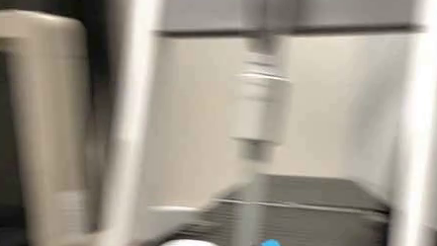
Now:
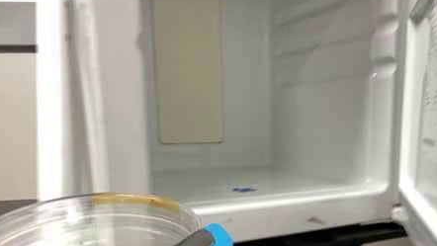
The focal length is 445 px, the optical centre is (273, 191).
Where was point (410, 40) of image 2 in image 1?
out of view
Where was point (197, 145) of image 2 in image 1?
out of view
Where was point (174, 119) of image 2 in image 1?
out of view
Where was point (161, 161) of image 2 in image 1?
out of view
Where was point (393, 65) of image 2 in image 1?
out of view
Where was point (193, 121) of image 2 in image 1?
out of view
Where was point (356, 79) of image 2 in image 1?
out of view
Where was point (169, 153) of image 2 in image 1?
out of view
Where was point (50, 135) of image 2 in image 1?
[421, 117]
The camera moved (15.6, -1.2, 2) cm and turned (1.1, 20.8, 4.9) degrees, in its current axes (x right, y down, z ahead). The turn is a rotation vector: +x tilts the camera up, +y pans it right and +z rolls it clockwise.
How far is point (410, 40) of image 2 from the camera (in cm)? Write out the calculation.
Match in image 1: out of view, so can't triangulate
Depth by eye ≈ 45.8 cm
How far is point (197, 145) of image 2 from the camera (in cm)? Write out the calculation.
Match in image 1: out of view, so can't triangulate
Depth by eye ≈ 68.5 cm
